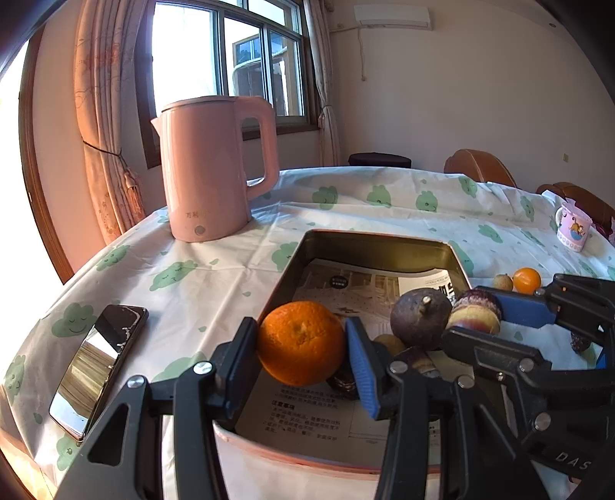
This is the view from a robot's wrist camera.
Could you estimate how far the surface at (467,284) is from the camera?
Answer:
0.15 m
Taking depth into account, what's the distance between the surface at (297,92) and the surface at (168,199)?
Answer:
2.19 m
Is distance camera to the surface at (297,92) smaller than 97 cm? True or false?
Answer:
false
